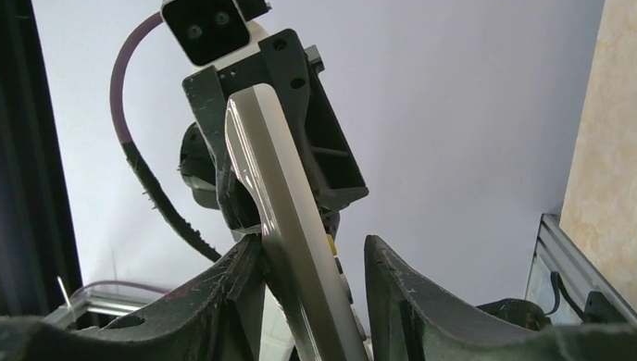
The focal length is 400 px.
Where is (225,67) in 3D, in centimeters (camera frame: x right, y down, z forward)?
(-5.4, -6.6, 23.4)

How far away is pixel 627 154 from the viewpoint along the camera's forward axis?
42.5cm

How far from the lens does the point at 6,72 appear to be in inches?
52.57

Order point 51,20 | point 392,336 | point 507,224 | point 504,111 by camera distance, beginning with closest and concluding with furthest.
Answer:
point 392,336
point 504,111
point 507,224
point 51,20

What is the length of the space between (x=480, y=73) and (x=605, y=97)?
6.99 inches

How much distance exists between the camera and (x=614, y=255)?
43.4 cm

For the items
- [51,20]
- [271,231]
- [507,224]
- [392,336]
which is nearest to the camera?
[392,336]

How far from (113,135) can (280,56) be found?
2.230 feet

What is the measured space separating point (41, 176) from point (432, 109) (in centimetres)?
141.3

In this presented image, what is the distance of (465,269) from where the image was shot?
71.2 centimetres

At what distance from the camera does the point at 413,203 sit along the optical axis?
697 mm

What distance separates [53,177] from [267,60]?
1520 millimetres

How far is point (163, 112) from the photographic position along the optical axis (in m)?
0.736

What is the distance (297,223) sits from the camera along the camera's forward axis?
0.118 metres

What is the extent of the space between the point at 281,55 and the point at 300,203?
0.393 feet

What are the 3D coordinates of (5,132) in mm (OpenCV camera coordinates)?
(-1085, -165, 1395)

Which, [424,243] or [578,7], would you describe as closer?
[578,7]

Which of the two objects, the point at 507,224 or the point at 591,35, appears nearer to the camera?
the point at 591,35

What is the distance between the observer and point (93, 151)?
31.44 inches

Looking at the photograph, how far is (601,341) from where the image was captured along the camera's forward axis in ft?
0.105

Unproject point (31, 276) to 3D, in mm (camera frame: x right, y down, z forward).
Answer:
(-1119, 375, 1563)

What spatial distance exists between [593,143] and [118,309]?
0.897 meters
